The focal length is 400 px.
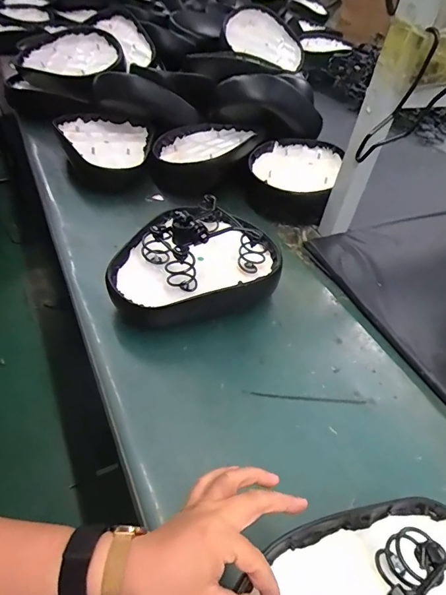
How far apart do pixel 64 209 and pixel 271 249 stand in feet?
1.382

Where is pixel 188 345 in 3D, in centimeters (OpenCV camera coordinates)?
(-5.0, 6.9, 57.0)

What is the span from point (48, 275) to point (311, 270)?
1220mm

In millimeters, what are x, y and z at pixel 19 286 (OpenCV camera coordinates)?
(-805, -43, 1566)

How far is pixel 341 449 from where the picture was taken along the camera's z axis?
0.492 meters

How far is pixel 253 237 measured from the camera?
0.593m

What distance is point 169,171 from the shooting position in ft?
2.802

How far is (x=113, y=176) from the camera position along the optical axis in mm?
832

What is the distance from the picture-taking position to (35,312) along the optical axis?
1519 mm

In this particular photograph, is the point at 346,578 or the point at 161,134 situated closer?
the point at 346,578

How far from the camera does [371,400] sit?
0.551 meters

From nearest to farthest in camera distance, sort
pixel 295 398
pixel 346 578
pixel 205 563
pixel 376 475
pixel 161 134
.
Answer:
pixel 205 563 → pixel 346 578 → pixel 376 475 → pixel 295 398 → pixel 161 134

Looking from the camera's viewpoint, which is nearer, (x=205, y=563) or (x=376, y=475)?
(x=205, y=563)

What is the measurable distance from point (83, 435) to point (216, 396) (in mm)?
1001

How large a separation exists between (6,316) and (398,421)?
1416 millimetres

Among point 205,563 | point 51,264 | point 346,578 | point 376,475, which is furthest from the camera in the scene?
point 51,264

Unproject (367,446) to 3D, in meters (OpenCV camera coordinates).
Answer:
(0.181, 0.187, 0.496)

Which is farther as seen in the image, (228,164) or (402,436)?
(228,164)

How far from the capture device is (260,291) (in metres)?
0.644

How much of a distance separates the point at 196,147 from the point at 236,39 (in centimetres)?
53.6

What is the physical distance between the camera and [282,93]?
924mm

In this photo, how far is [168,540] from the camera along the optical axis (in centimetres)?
31.0

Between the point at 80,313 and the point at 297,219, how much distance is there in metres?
0.477
